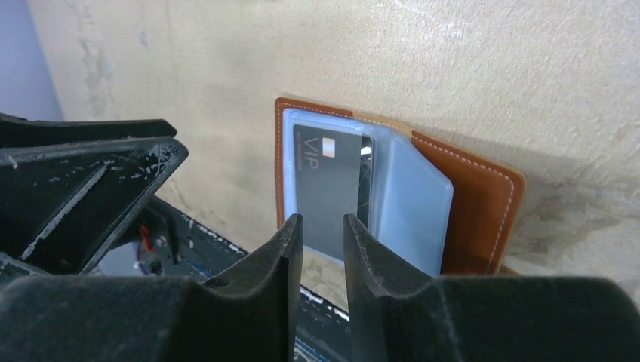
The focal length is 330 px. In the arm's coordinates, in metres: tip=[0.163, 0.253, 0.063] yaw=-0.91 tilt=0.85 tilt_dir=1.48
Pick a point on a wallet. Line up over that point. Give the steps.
Wallet: at (467, 207)
Where the gripper would land: (373, 192)
Error right in the image ≈ 0.051 m
Error up in the image ≈ 0.005 m, ignoring height (the point only appears below the landing spot because of the viewpoint)
Image right, in the arm's axes = (cos(yaw), sin(yaw)) = (cos(-0.91), sin(-0.91)) = (0.614, -0.790)
Image up, in the arm's axes = (-sin(yaw), cos(yaw)) = (0.790, 0.614)
Move = error right × image right + error up × image up = 0.051 × (0.614, -0.790) + 0.005 × (0.790, 0.614) = (0.035, -0.037) m
Target = tip + move = (0.163, 0.253) + (0.035, -0.037) = (0.198, 0.216) m
Length of the move = √(0.035² + (-0.037)²) = 0.051 m
Lined up before the move (within 0.02 m)? 0.051 ≥ 0.02, so no
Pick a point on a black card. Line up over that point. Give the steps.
Black card: at (327, 148)
Where the gripper would land: (373, 192)
Error right in the image ≈ -0.030 m
Error up in the image ≈ 0.021 m
Image right, in the arm's axes = (cos(yaw), sin(yaw)) = (cos(-0.91), sin(-0.91)) = (0.614, -0.790)
Image up, in the arm's axes = (-sin(yaw), cos(yaw)) = (0.790, 0.614)
Move = error right × image right + error up × image up = -0.030 × (0.614, -0.790) + 0.021 × (0.790, 0.614) = (-0.002, 0.037) m
Target = tip + move = (0.163, 0.253) + (-0.002, 0.037) = (0.161, 0.290) m
Length of the move = √((-0.002)² + 0.037²) = 0.037 m
Lined up before the move (within 0.02 m)? 0.037 ≥ 0.02, so no
